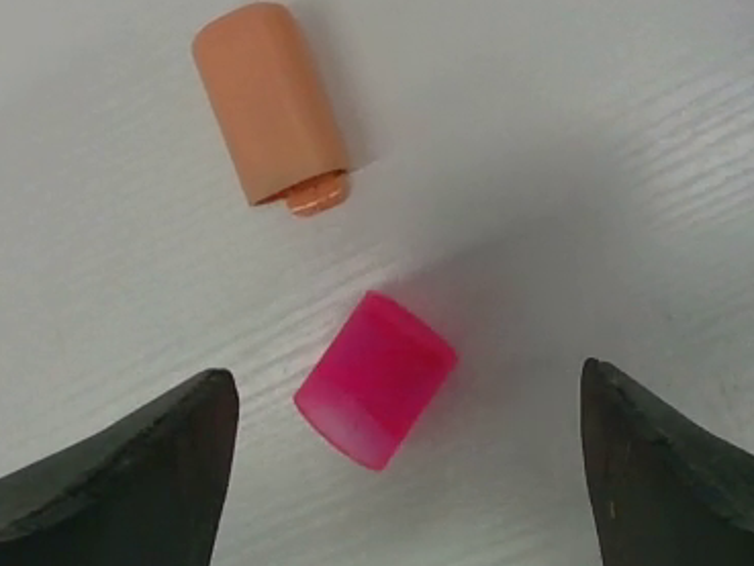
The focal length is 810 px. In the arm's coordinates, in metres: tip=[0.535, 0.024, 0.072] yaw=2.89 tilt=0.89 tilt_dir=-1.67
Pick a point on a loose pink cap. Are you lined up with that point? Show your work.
Loose pink cap: pixel (374, 381)
Where the gripper would land if lowered vertically: (431, 370)
Error right in the picture: about -0.013 m
Error up in the picture: about -0.002 m
Picture right, in the arm's axes = (cos(yaw), sin(yaw)) = (cos(2.89), sin(2.89)) = (-0.969, 0.249)
Picture up, in the arm's axes = (-sin(yaw), cos(yaw)) = (-0.249, -0.969)
Move = error right * picture right + error up * picture up = -0.013 * (-0.969, 0.249) + (-0.002) * (-0.249, -0.969) = (0.013, -0.001) m
New position = tip + move = (0.535, 0.024) + (0.013, -0.001) = (0.548, 0.023) m
Length of the move = sqrt(0.013^2 + (-0.001)^2) = 0.013 m
Lined up (within 0.02 m)? 0.013 < 0.02, so yes
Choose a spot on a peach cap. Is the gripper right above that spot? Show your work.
Peach cap: pixel (270, 103)
Where the gripper would land if lowered vertically: (431, 370)
Error right in the picture: about -0.032 m
Error up in the picture: about 0.057 m
Picture right, in the arm's axes = (cos(yaw), sin(yaw)) = (cos(2.89), sin(2.89)) = (-0.969, 0.249)
Picture up, in the arm's axes = (-sin(yaw), cos(yaw)) = (-0.249, -0.969)
Move = error right * picture right + error up * picture up = -0.032 * (-0.969, 0.249) + 0.057 * (-0.249, -0.969) = (0.017, -0.063) m
New position = tip + move = (0.535, 0.024) + (0.017, -0.063) = (0.552, -0.039) m
Length of the move = sqrt(0.017^2 + (-0.063)^2) = 0.065 m
Lined up (within 0.02 m)? 0.065 >= 0.02, so no
